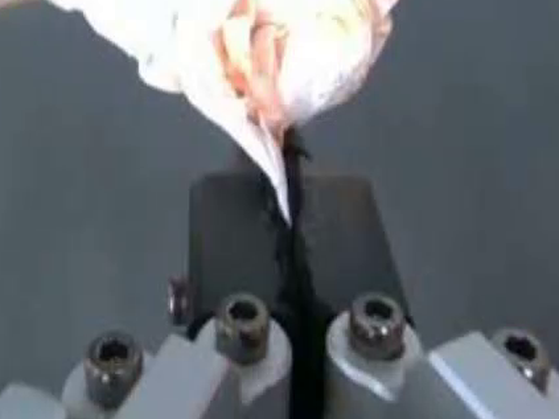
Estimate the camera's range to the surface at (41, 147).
Somewhere near 0.22 metres.
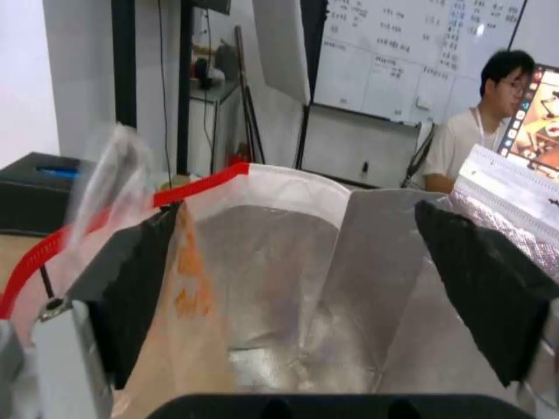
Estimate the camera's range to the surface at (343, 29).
Somewhere near 2.45 metres.
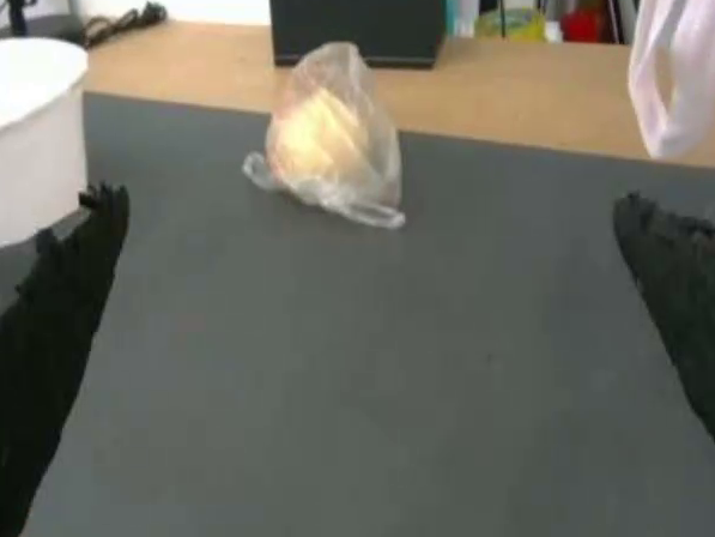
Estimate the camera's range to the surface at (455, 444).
Somewhere near 0.30 metres.
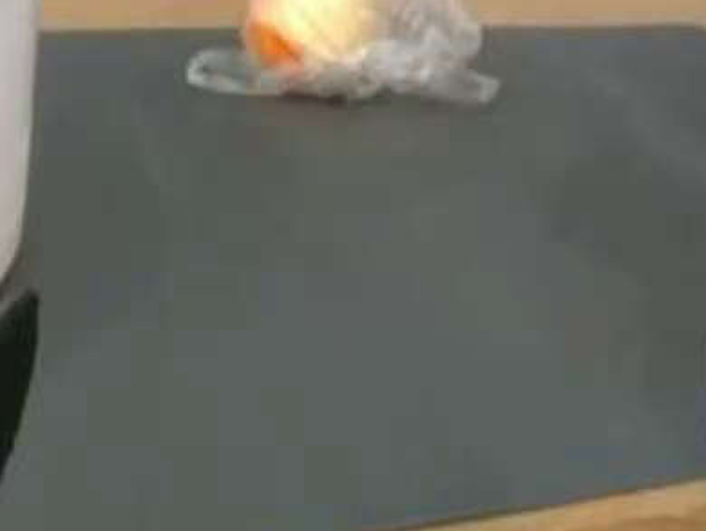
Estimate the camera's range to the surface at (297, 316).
Somewhere near 0.30 metres.
